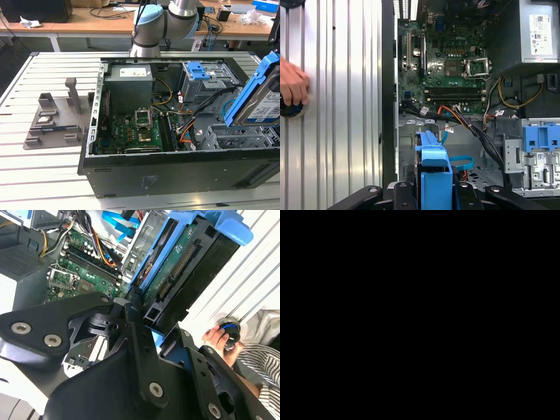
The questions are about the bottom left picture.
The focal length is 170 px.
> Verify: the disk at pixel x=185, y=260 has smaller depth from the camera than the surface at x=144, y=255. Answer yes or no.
Yes.
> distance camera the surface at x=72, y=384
About 6.1 cm.
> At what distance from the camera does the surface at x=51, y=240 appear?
41.8 cm, roughly.
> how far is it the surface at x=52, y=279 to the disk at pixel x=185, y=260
They're about 41.9 cm apart.
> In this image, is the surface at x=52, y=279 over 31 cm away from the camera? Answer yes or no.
Yes.
